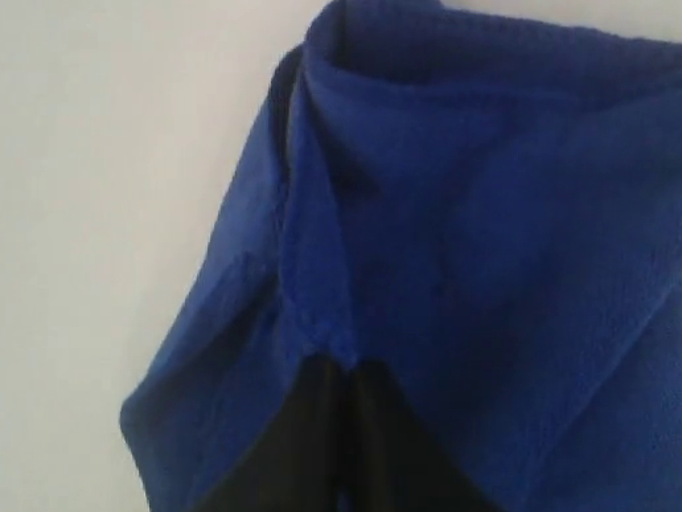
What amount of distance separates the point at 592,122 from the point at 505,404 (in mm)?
72

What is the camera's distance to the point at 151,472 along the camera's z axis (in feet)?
0.67

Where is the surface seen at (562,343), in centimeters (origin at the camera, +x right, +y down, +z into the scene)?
(5.1, 2.0, 15.3)

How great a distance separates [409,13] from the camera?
17.0 centimetres

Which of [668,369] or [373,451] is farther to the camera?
[668,369]

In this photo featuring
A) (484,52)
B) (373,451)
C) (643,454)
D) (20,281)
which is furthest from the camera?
(20,281)

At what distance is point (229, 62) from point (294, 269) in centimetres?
10.1

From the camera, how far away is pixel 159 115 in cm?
24.5

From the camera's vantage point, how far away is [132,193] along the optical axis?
24.5cm

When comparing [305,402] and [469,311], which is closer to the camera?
[305,402]

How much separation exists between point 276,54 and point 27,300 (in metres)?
0.14

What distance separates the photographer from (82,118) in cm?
26.1

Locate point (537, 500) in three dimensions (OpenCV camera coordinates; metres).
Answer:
(0.044, 0.055, 0.150)

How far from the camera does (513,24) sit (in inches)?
6.62

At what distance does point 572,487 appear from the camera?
0.15 m

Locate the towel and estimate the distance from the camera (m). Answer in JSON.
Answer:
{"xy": [504, 212], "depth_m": 0.170}

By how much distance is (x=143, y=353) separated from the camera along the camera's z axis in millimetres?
231

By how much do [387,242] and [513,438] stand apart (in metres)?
0.06
